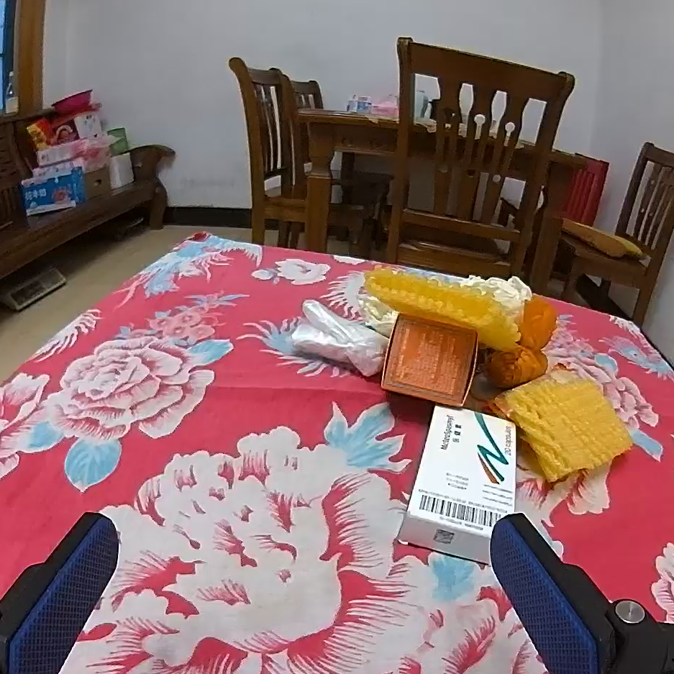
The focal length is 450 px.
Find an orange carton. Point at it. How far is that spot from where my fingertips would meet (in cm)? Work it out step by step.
Where the fingertips would meet: pixel (307, 504), depth ≈ 13.1 cm
Orange carton: pixel (431, 359), depth ≈ 24.4 cm
Ahead = object depth − fingertip depth = 24.4 − 13.1 = 11.3 cm
Right of the fingertips ≈ 7.0 cm
Down from the fingertips ≈ -5.1 cm
Straight-line distance = √(ahead² + right² + down²) = √(11.3² + 7.0² + (-5.1)²) = 14.2 cm
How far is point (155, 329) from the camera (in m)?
0.339
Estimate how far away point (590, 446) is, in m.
0.218
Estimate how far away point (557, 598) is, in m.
0.071
